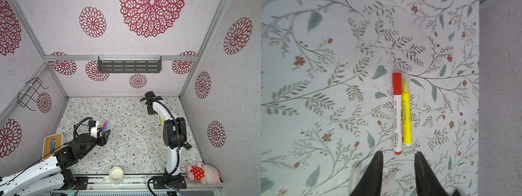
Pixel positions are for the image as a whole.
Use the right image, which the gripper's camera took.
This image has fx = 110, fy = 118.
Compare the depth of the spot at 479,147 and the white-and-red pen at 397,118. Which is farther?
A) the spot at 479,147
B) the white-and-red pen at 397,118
A) the spot at 479,147
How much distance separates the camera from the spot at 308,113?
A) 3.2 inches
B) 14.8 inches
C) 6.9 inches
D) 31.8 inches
C) 6.9 inches
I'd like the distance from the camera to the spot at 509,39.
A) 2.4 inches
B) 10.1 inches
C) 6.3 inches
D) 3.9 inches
B) 10.1 inches
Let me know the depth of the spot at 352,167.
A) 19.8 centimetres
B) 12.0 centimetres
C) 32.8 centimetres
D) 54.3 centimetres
A) 19.8 centimetres
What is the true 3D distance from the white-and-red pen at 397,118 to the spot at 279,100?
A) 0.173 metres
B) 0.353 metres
A) 0.173 metres
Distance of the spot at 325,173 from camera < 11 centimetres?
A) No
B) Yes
A) No
